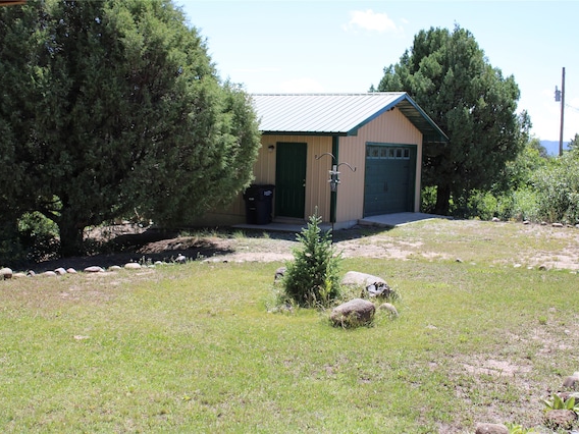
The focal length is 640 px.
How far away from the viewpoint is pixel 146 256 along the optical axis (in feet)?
37.8

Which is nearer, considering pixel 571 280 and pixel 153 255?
pixel 571 280

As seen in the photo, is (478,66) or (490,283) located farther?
(478,66)

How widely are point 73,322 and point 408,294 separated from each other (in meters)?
3.96

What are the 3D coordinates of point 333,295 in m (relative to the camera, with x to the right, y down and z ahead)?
(0.51, 0.90, 7.32)

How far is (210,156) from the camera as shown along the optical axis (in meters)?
12.1

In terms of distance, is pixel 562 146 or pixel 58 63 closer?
pixel 58 63

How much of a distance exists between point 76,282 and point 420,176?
13160 mm

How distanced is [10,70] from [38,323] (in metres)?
5.42

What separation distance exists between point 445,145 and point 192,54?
445 inches

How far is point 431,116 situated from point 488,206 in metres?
3.61

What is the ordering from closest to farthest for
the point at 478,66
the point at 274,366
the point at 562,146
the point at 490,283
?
1. the point at 274,366
2. the point at 490,283
3. the point at 478,66
4. the point at 562,146

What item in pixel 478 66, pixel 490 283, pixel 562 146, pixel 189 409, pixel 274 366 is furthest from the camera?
pixel 562 146

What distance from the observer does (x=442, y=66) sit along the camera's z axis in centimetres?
2150

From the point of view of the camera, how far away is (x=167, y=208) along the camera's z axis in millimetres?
11777

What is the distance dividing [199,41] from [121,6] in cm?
187

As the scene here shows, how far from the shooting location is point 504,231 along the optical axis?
15277mm

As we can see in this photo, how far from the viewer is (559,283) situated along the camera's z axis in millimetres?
8798

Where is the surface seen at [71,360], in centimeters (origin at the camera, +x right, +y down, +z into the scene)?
(-180, 119, 528)

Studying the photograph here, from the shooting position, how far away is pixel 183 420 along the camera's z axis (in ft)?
14.1

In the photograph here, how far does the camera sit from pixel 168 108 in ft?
37.1

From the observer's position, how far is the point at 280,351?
5656mm

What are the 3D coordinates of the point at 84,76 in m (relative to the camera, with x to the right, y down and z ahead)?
(-3.49, -2.38, 10.84)
